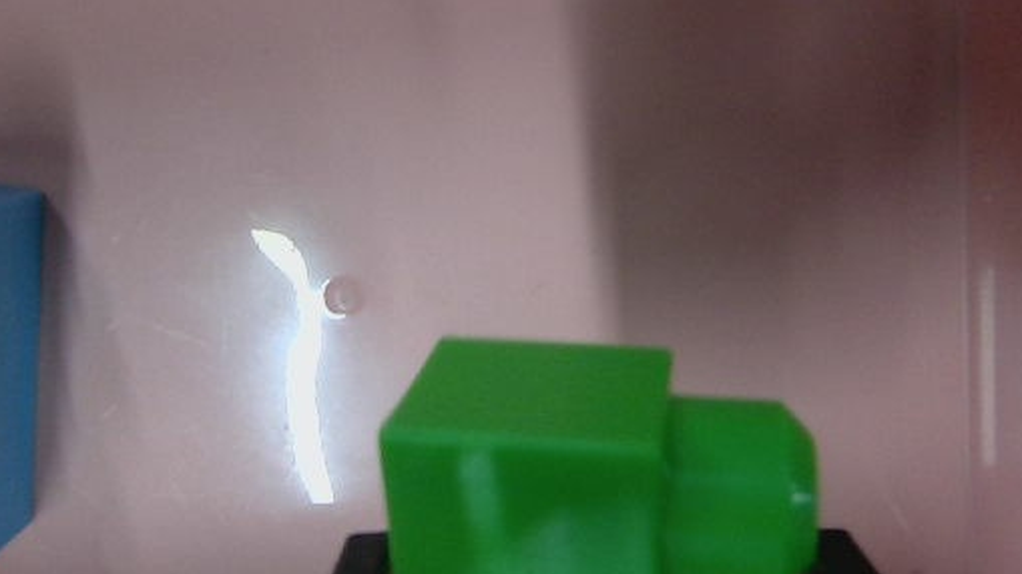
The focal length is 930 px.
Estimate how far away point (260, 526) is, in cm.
25.5
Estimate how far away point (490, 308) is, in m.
0.236
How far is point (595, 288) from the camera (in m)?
0.232
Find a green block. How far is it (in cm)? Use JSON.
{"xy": [573, 502], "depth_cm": 13.0}
